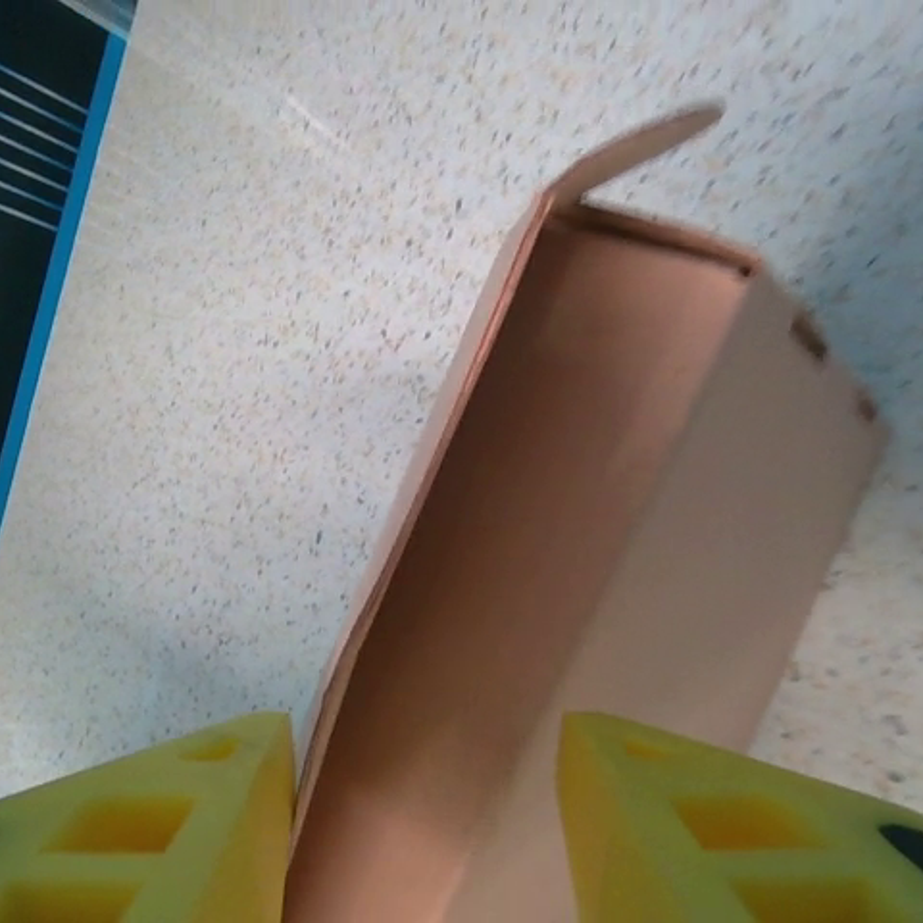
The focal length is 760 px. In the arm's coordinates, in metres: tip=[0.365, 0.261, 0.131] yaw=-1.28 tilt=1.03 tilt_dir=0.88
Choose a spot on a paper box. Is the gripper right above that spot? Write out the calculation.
Paper box: pixel (604, 539)
Spot straight below the gripper: (489, 746)
Gap right in the image ≈ 0.019 m
Gap up in the image ≈ 0.026 m
Image right, in the arm's axes = (cos(yaw), sin(yaw)) = (cos(-1.28), sin(-1.28)) = (0.287, -0.958)
Image up, in the arm's axes = (-sin(yaw), cos(yaw)) = (0.958, 0.287)
Move = gap right · image right + gap up · image up = 0.019 · (0.287, -0.958) + 0.026 · (0.958, 0.287) = (0.030, -0.011) m
Target = tip + move = (0.365, 0.261) + (0.030, -0.011) = (0.395, 0.250) m
Distance to move = √(0.030² + (-0.011)²) = 0.032 m
Lined up (within 0.02 m)? 0.032 ≥ 0.02, so no
